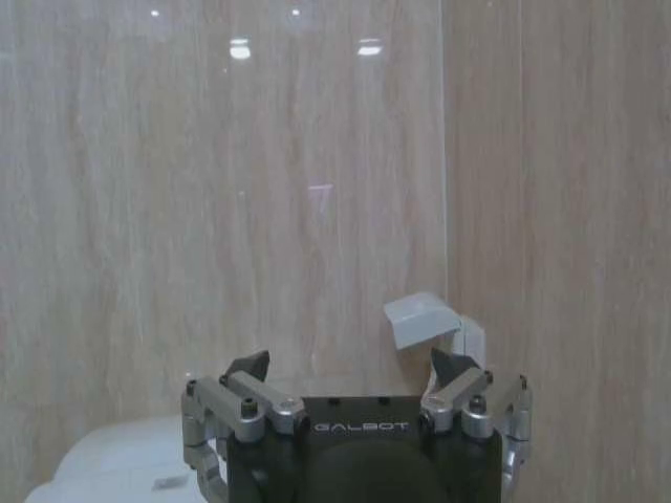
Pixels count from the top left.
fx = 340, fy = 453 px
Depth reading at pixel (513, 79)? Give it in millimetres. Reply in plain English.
The distance from the camera to pixel (513, 79) is 462 mm.
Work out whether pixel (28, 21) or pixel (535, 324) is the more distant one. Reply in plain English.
Ranking pixel (28, 21) and pixel (535, 324) by depth, the farther comes out as pixel (28, 21).
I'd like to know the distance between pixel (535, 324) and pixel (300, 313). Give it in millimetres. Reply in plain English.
distance from pixel (535, 324) to pixel (300, 313) is roughly 411 mm
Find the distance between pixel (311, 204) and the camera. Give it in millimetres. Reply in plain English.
The z-distance from the camera to pixel (311, 204) is 666 mm.
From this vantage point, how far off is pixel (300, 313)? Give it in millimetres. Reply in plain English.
Pixel (300, 313) sits 680 mm from the camera.
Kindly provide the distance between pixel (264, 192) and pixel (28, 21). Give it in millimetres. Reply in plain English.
A string stretched from pixel (264, 192) to pixel (28, 21) would measure 480 mm.
